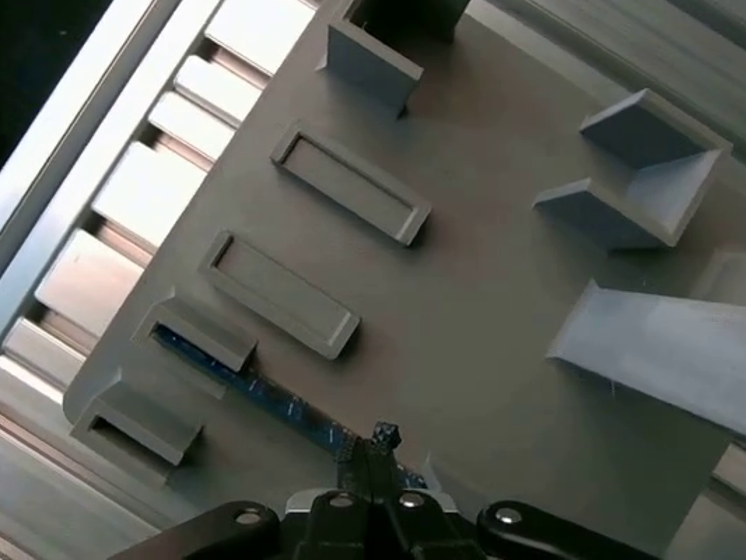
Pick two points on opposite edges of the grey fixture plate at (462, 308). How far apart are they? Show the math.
True size ≈ 21.7 cm
Opposite edges: (206, 178), (698, 492)
Size in the image = √((698 − 206)² + (492 − 178)²) = 584 px
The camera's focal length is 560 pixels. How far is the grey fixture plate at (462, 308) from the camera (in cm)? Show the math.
Distance from the camera = focal length × true size / size in the image = 560 × 21.7 / 584 = 20.8 cm
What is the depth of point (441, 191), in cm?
20.4
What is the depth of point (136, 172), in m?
0.209
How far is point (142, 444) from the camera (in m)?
0.183
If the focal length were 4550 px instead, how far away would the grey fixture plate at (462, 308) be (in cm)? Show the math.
Distance from the camera = focal length × true size / size in the image = 4550 × 21.7 / 584 = 169.1 cm
